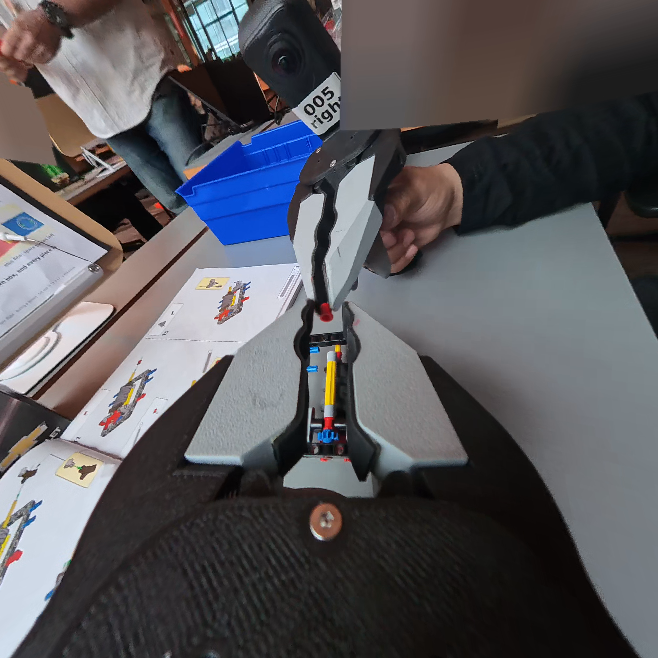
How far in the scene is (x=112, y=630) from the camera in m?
0.039

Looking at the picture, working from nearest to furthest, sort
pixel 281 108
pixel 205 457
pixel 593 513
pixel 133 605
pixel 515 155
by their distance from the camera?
pixel 133 605, pixel 205 457, pixel 593 513, pixel 515 155, pixel 281 108

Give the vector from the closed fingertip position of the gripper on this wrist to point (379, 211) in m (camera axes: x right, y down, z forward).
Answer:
(0.030, -0.055, 0.011)

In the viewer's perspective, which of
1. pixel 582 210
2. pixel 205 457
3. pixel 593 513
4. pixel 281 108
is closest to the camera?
pixel 205 457

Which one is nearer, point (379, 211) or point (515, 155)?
point (379, 211)

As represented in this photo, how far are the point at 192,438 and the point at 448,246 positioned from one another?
30.4cm

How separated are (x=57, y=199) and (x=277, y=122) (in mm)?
517

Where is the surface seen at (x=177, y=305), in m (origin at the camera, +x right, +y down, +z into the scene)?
(-0.208, -0.033, 0.378)

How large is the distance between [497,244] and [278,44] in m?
0.245

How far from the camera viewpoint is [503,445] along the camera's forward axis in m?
0.067

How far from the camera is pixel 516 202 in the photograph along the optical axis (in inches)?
10.35

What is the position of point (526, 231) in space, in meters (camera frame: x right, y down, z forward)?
(0.199, -0.098, 0.278)

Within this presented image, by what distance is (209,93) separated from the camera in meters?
0.717

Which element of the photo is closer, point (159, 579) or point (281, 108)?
point (159, 579)

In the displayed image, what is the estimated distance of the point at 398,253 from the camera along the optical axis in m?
0.232

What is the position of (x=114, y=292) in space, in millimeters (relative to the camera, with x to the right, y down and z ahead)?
(-375, -63, 483)

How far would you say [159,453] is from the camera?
0.212 ft

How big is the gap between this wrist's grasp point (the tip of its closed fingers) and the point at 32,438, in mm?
321

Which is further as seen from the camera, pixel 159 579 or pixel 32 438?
pixel 32 438

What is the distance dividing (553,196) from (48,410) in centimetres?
52.8

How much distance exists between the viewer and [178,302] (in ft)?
1.248

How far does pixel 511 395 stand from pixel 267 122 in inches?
33.78

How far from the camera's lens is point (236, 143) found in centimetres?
51.6

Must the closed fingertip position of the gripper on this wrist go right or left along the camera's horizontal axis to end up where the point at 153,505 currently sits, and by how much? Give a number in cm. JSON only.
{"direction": "left", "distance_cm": 3.5}

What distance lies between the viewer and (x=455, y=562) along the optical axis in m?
0.045

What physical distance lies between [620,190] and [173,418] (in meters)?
0.421

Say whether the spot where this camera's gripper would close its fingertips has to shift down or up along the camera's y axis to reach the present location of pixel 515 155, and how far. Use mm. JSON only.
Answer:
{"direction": "up", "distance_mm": 142}
